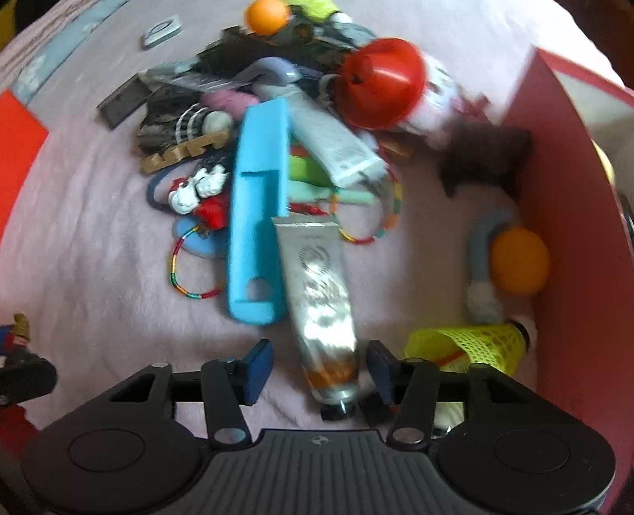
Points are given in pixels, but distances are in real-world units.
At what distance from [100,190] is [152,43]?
270 millimetres

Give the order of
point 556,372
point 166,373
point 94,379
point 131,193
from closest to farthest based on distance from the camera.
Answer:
point 166,373 → point 556,372 → point 94,379 → point 131,193

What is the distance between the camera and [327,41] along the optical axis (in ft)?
0.645

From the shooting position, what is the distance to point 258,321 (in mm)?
163

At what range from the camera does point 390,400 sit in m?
0.093

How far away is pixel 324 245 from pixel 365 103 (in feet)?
0.310

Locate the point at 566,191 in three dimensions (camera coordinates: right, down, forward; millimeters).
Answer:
(140, -40, 126)

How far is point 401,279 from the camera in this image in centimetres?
17.4

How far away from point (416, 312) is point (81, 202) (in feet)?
0.990

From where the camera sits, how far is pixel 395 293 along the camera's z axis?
172 millimetres

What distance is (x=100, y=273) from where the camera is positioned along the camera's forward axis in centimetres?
19.5

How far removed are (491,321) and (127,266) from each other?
9.65 inches

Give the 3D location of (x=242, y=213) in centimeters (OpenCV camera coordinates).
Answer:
(-4.4, -2.7, 17.6)

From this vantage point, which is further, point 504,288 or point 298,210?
point 298,210

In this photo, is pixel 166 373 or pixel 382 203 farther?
pixel 382 203

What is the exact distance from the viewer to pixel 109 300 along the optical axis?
186 mm

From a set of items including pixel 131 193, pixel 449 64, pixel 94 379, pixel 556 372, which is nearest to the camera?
pixel 556 372

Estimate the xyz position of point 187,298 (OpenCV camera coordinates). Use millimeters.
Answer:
(-83, 25, 181)

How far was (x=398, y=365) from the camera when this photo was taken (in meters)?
0.094

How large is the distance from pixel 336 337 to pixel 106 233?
8.01 inches

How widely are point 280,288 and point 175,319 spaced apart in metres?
0.074

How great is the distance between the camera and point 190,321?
0.176 m

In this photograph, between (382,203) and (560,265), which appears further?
(382,203)
